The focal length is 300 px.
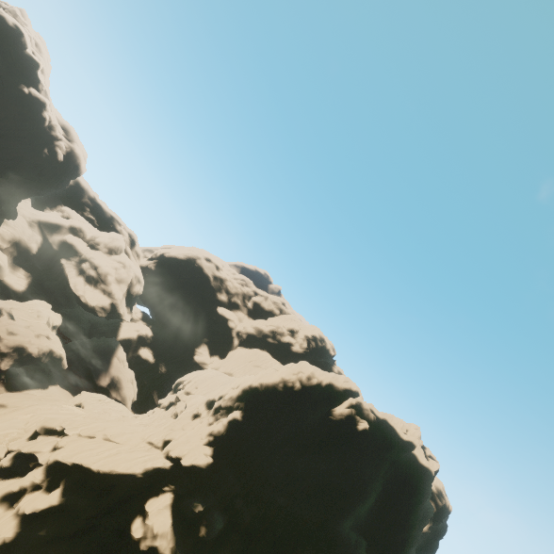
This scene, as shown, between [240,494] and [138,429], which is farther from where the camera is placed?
[138,429]

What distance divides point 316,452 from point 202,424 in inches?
623

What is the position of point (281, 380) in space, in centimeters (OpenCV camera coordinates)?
(63, 1369, 4013)

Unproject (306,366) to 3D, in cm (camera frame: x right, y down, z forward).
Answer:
(415, 1238, 4150)

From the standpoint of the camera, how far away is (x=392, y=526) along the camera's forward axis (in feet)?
135

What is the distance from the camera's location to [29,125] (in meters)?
59.4

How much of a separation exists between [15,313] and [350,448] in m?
62.3

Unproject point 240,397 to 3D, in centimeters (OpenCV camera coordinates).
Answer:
(-469, 1577, 3987)

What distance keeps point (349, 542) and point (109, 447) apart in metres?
30.0

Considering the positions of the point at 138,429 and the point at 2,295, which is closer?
the point at 138,429

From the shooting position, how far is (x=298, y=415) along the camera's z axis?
3890cm

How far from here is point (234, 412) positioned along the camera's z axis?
38.2m

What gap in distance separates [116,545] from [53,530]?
18.9 feet

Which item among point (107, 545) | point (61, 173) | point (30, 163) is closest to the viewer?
point (107, 545)

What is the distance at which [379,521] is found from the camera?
40.7 metres

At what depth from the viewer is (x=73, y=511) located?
28323 mm

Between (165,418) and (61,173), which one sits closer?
(165,418)

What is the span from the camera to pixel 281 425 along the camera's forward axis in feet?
125

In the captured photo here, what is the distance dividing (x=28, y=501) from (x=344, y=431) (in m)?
31.8

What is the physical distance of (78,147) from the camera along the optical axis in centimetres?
7019

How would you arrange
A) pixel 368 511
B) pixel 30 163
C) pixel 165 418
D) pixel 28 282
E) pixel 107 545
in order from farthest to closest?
pixel 28 282 > pixel 30 163 > pixel 165 418 > pixel 368 511 > pixel 107 545

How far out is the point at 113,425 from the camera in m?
39.3

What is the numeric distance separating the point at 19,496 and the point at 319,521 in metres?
32.1
